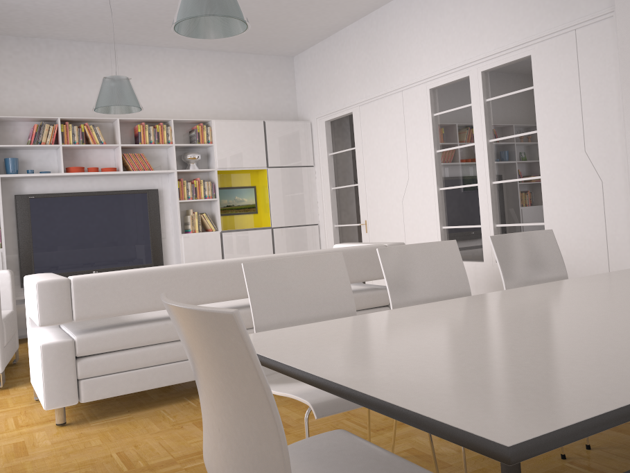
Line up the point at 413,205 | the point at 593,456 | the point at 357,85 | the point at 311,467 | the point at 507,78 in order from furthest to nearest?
the point at 357,85
the point at 413,205
the point at 507,78
the point at 593,456
the point at 311,467

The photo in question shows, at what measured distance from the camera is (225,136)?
8073 mm

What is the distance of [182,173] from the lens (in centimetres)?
805

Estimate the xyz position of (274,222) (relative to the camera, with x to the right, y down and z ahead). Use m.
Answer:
(-0.56, -0.20, 8.41)

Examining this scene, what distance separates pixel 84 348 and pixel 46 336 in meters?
0.31

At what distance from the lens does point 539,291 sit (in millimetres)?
2475

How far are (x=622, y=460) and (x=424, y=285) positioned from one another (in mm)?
1066

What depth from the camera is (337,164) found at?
28.7ft

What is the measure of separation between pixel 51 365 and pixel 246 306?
4.09 ft

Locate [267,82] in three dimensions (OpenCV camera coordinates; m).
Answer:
(-0.69, -2.23, 8.81)

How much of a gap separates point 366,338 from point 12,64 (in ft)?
22.7

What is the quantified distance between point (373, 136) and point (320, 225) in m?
1.78

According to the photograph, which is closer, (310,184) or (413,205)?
(413,205)

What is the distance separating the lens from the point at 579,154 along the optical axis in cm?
500

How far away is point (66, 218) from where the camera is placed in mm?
7304

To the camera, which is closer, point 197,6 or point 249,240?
point 197,6

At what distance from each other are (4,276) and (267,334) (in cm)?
423

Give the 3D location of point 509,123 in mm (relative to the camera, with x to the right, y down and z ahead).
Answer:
(1802, -1046, 5668)

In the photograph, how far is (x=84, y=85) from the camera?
24.8ft

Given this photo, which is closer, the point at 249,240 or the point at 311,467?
the point at 311,467

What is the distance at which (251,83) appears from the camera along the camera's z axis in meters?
8.69

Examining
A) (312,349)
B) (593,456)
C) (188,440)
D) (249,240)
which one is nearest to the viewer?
(312,349)

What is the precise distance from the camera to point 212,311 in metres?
1.16
